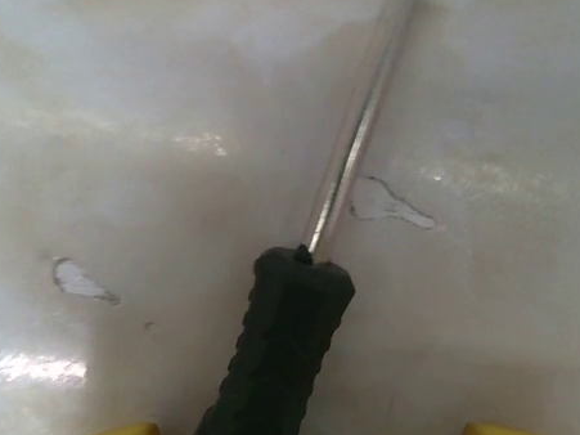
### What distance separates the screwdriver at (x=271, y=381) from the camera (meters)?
0.074m or so.

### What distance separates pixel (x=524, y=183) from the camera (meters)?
0.082m or so.

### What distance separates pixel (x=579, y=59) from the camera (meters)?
0.079m or so.

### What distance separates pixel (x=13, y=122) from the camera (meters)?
0.085m or so.

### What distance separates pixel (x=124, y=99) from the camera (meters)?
0.084m or so.

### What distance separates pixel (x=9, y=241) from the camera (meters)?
0.088m or so.

